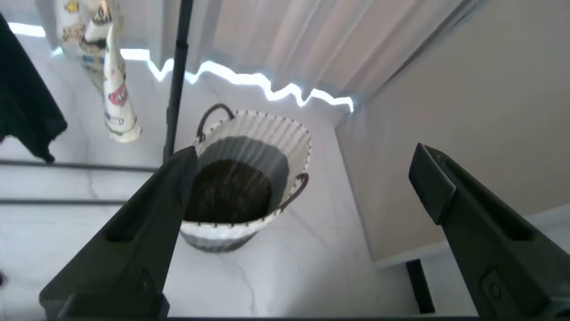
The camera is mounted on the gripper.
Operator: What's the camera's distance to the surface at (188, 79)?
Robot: 142.4 cm
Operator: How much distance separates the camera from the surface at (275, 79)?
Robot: 160.7 cm
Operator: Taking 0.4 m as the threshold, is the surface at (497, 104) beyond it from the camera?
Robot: Yes
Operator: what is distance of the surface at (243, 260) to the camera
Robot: 115.4 cm
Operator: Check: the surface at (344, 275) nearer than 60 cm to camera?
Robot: No
